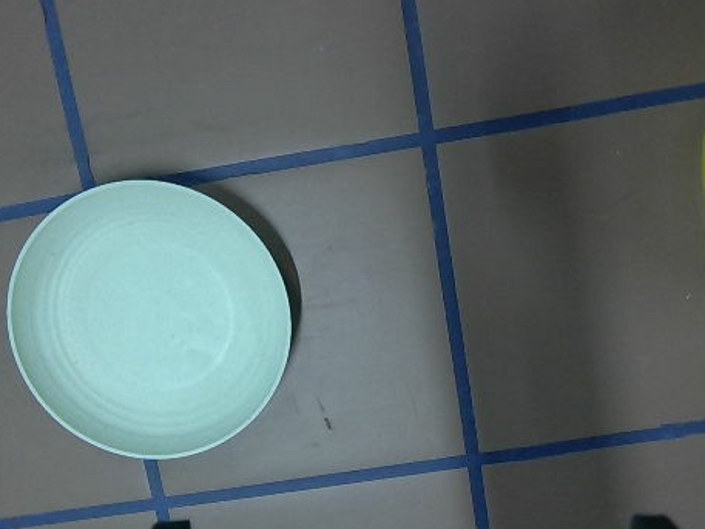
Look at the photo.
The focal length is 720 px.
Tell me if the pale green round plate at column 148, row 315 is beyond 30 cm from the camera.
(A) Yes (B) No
A
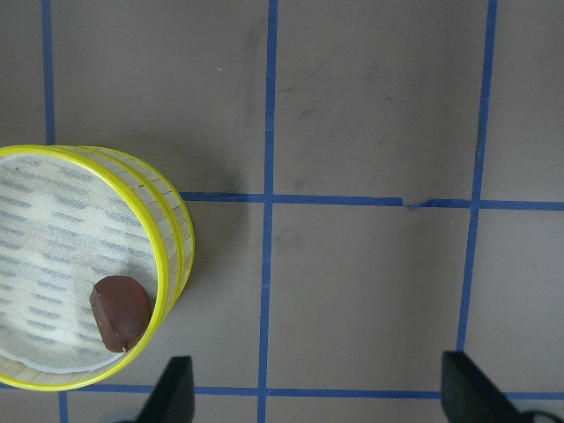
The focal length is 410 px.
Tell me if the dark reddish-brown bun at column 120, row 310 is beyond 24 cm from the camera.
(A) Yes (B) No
A
